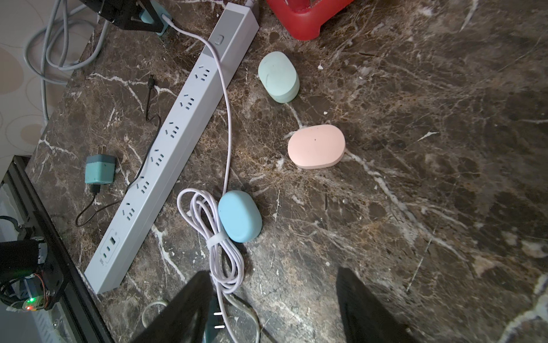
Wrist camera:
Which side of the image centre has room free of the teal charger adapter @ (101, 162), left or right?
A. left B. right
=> B.
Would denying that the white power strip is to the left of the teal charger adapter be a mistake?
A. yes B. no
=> B.
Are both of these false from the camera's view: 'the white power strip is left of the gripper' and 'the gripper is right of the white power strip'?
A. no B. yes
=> A.
